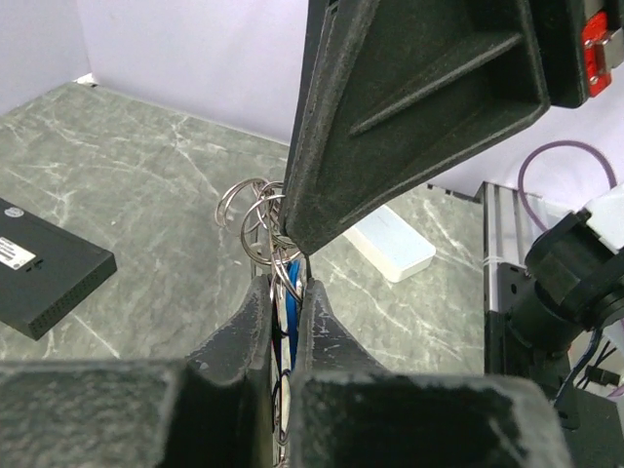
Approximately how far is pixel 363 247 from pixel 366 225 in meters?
0.03

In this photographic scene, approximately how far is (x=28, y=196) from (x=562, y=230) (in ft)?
1.88

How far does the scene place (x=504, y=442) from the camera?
3.0 cm

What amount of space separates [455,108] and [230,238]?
1.315 feet

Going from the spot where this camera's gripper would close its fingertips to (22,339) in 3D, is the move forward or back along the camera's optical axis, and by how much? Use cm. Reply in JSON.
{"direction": "forward", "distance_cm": 21.6}

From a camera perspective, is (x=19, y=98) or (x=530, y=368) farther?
(x=19, y=98)

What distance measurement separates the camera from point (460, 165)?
671 millimetres

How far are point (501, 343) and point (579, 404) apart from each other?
3.37 inches

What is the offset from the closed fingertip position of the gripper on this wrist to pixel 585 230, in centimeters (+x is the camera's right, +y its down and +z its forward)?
(24.3, -2.1, 21.2)

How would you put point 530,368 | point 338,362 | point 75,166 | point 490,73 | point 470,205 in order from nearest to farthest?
point 338,362 < point 490,73 < point 530,368 < point 75,166 < point 470,205

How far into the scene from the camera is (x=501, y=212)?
0.62 meters

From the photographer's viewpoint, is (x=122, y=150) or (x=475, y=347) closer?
(x=475, y=347)

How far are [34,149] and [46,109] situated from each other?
10.9 cm

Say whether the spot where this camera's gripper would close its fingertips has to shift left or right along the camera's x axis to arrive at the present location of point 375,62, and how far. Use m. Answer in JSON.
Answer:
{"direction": "right", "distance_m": 0.022}

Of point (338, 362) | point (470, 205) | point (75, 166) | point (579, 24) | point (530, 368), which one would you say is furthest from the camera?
point (470, 205)

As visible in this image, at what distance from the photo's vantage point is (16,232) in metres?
0.42

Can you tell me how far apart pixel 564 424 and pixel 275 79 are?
0.58 metres

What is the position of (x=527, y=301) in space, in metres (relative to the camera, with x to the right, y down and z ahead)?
(0.220, 0.069, 0.426)

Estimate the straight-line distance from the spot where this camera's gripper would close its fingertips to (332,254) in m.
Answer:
0.35

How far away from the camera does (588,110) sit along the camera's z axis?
57.0 cm

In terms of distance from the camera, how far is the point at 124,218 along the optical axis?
19.34 inches

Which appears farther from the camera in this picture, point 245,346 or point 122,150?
point 122,150

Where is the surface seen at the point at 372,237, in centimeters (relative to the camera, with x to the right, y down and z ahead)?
(7.3, 0.4, 50.4)

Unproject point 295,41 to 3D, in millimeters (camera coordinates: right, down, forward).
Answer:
(-24, -282, 616)

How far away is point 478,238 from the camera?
57.1 cm

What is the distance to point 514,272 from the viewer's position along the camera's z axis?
0.52 meters

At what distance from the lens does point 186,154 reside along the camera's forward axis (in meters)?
0.61
